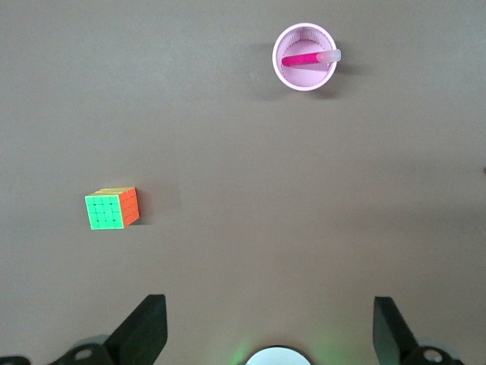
I need to point straight at the pink marker at pixel (329,56). How much left/right, how much up/down? (in cm)
Right 5.9 centimetres, up 20.8 centimetres.

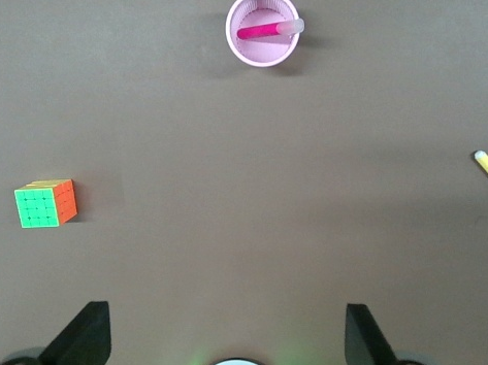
I need to point straight at the pink marker at pixel (288,28). How much left/right, how much up/down? (in cm)
Right 5.1 centimetres, up 21.2 centimetres.

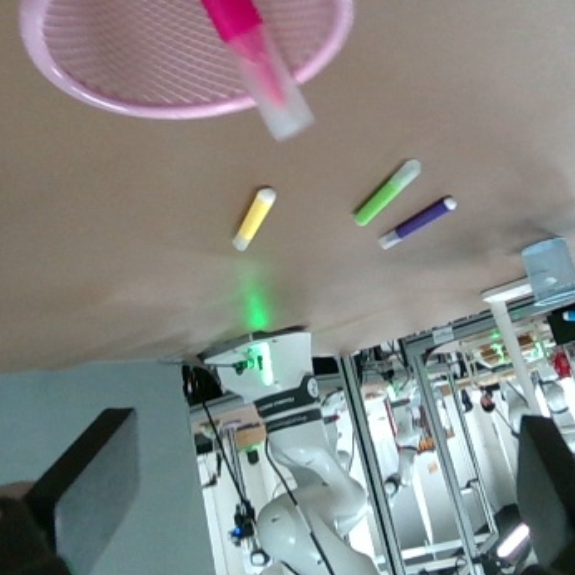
I need to point straight at the yellow marker at pixel (265,196). How much left/right, how much up/down? (in cm)
Left 8.2 centimetres, up 3.7 centimetres.

